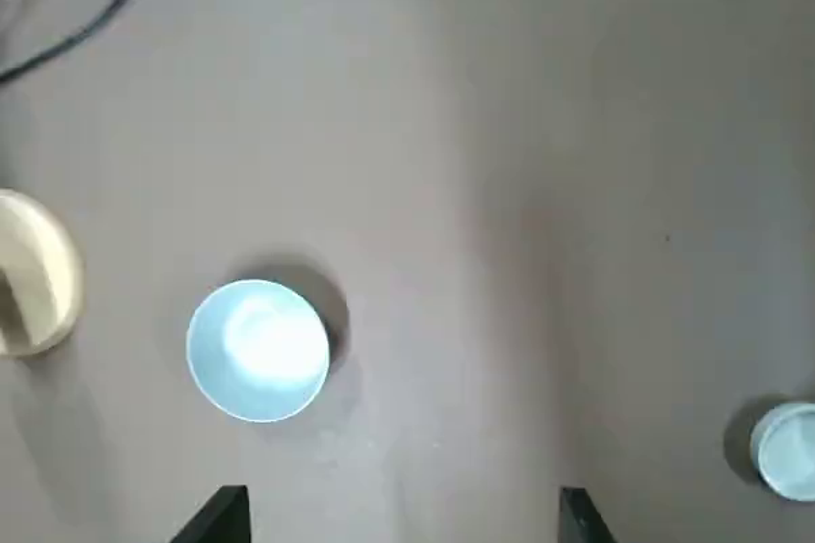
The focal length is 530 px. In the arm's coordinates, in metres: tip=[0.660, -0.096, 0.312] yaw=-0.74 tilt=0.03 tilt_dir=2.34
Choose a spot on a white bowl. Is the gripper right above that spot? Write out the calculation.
White bowl: at (256, 350)
Spot straight below the gripper: (443, 337)
Offset right in the picture ~ -0.168 m
Offset up in the picture ~ -0.011 m
Picture right, in the arm's axes = (cos(yaw), sin(yaw)) = (cos(-0.74), sin(-0.74)) = (0.738, -0.674)
Picture up, in the arm's axes = (-sin(yaw), cos(yaw)) = (0.674, 0.738)
Move = offset right * picture right + offset up * picture up = -0.168 * (0.738, -0.674) + (-0.011) * (0.674, 0.738) = (-0.131, 0.105) m
Goal = tip + move = (0.660, -0.096) + (-0.131, 0.105) = (0.529, 0.009) m
Distance to move = sqrt((-0.131)**2 + 0.105**2) = 0.168 m
Lined up (within 0.02 m)? 0.168 >= 0.02, so no
